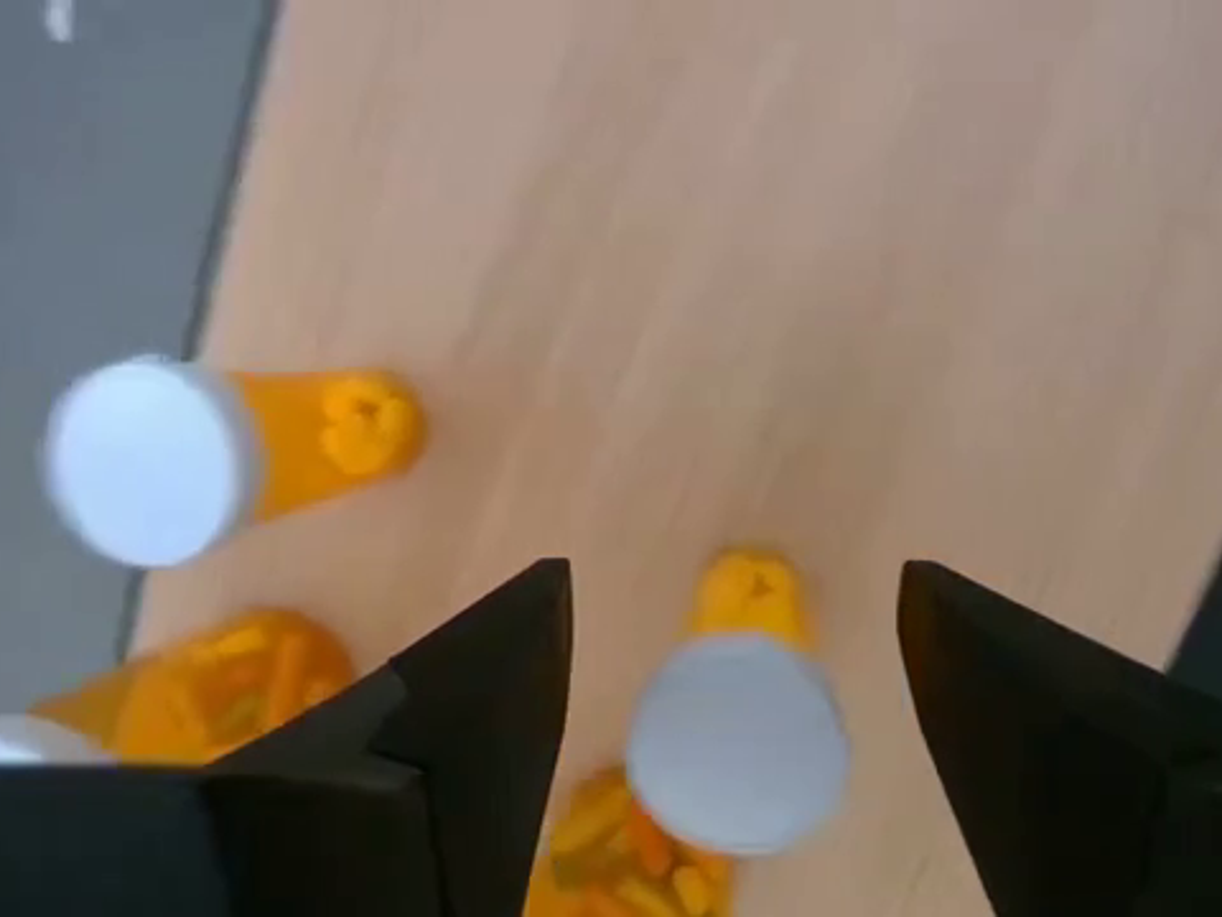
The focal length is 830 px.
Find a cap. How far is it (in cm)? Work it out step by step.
Location: (151, 449)
Edges: (151, 357), (151, 566)
Size in the image = 566 - 357 = 209 px
Physical size ≈ 2.6 cm
Depth = focal length * physical size / size in the image = 830 * 2.6 / 209 = 10.3 cm
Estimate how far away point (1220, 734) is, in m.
0.06
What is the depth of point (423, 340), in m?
0.16
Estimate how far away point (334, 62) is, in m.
0.15
